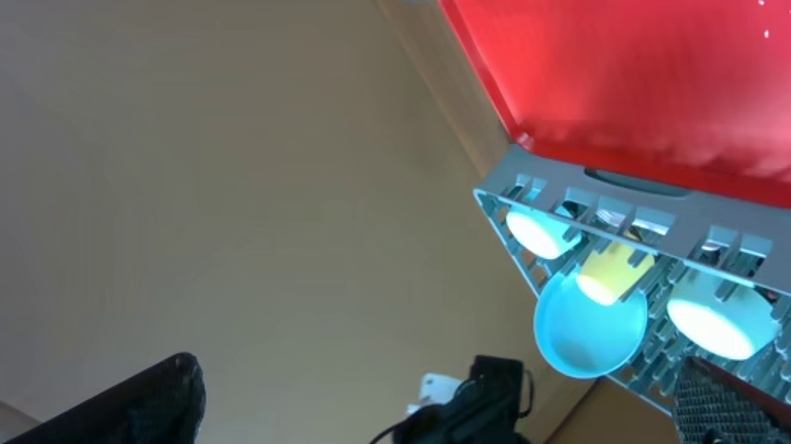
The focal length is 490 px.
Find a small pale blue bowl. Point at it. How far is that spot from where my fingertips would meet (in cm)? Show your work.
Where the fingertips would meet: pixel (436, 377), depth ~ 9.5 cm
Small pale blue bowl: pixel (588, 334), depth ~ 74.1 cm
Forward = object depth - fingertip depth = 74.1 - 9.5 = 64.6 cm
Right of the fingertips ~ 22.8 cm
Down from the fingertips ~ 17.3 cm
Straight-line distance = sqrt(forward**2 + right**2 + down**2) = sqrt(64.6**2 + 22.8**2 + 17.3**2) = 70.7 cm
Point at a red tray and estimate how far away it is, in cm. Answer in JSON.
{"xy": [643, 38], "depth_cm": 45.2}
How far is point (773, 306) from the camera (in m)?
0.462
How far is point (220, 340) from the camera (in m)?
0.738
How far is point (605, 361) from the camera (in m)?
0.693
